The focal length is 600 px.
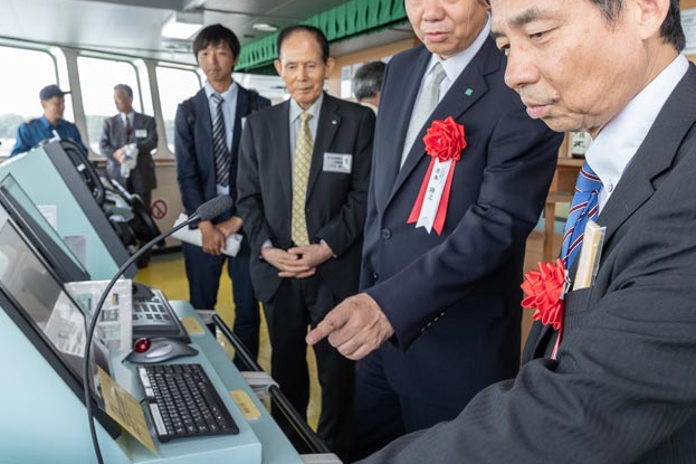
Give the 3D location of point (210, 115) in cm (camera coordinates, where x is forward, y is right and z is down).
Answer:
(310, -72, -61)

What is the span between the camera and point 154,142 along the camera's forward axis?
7119mm

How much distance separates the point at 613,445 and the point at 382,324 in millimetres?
732

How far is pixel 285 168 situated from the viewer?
2.35 m

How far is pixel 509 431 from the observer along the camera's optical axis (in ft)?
1.89

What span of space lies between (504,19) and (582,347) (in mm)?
397

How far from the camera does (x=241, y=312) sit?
303 cm

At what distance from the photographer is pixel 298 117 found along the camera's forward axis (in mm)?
2397

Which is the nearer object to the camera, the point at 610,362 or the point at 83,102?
the point at 610,362

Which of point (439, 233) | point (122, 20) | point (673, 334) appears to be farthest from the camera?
point (122, 20)

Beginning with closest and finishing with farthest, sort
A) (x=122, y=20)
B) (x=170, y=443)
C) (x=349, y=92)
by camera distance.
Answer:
(x=170, y=443) < (x=122, y=20) < (x=349, y=92)

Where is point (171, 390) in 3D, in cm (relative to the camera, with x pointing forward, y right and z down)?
(120, -35, 31)

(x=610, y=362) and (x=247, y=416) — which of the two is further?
(x=247, y=416)

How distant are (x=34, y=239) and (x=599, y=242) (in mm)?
1312

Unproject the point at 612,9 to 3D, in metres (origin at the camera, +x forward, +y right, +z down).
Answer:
(0.65, 0.30, -0.25)

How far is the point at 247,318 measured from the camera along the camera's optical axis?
3.04 metres

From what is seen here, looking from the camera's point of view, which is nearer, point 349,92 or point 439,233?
point 439,233

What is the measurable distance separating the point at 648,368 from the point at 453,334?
3.10 feet

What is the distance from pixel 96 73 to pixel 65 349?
8842mm

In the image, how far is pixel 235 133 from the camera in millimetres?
3100

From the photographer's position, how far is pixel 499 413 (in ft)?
1.96

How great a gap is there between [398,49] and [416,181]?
5586mm

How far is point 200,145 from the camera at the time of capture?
312cm
